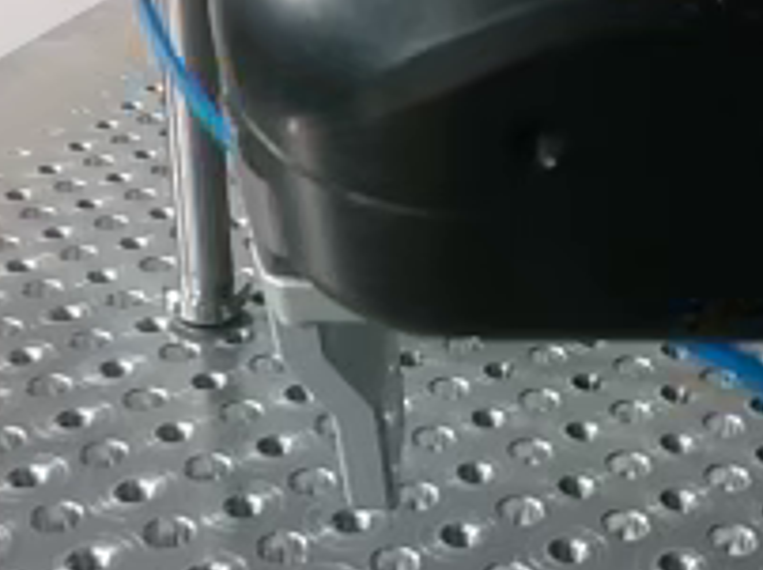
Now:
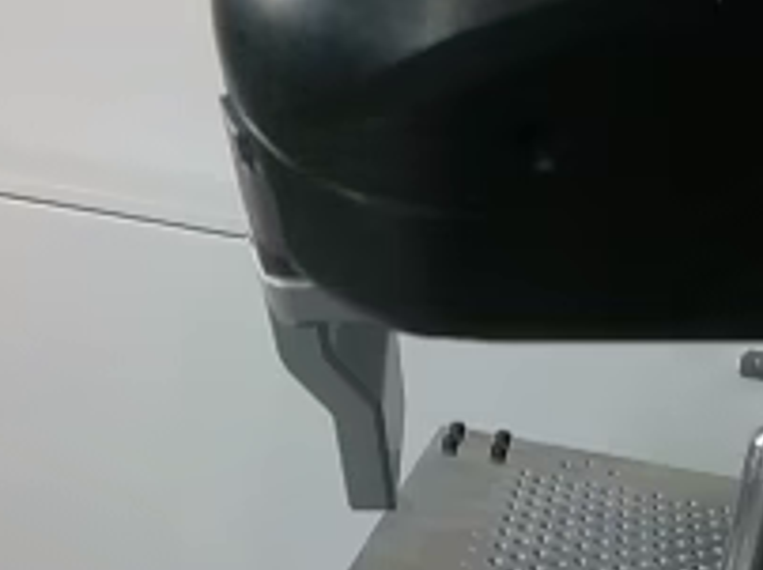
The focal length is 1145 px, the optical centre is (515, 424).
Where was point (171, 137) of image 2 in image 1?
out of view
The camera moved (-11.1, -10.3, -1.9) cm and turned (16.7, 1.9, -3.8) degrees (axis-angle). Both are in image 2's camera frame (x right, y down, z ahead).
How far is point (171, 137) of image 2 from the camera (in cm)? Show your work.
In image 1: out of view, so can't triangulate
Estimated depth ≈ 139.0 cm
